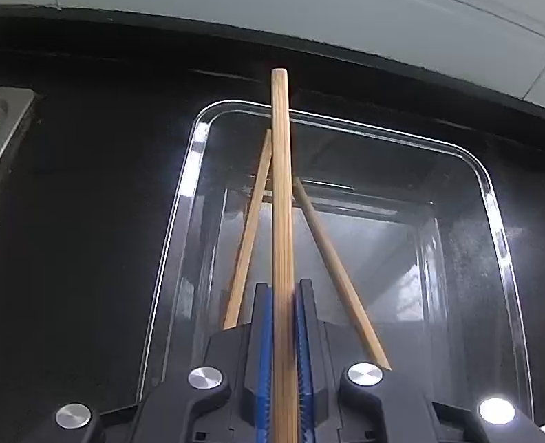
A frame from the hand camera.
If you measured from the camera, how much farther would the spot at (120, 63) be than the spot at (62, 239) (inches)? Spell it out. Three inches.
Camera-to-spot at (531, 261) range (inches)? Spell it out. Twelve inches.
The spot at (95, 301) is how far from the camera (inches)? Spell it out. Nine inches.
Distance of the spot at (151, 299) from the lens (inches)? Spell it out. Nine inches.
Any idea how far the spot at (62, 239) is from the spot at (95, 301) (inches)? Spell it out. Two inches.
depth of the spot at (358, 113)
(Unit: inches) Spell it out. Fourteen inches.
The spot at (149, 287) — depth (inches)? Spell it out. Nine inches.
